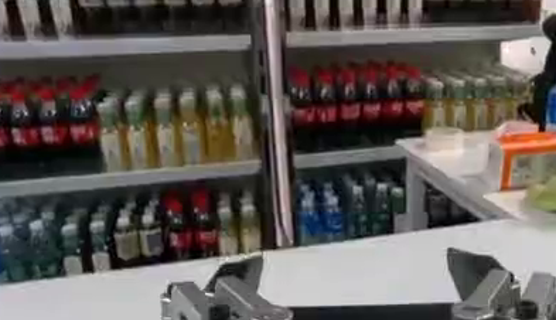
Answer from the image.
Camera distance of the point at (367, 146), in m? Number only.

1.4

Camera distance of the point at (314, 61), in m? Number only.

1.6

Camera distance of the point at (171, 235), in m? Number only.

1.4

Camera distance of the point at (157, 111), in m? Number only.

1.4

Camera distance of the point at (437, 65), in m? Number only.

1.8

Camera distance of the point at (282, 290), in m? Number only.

0.6

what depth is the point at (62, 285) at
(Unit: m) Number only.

0.6

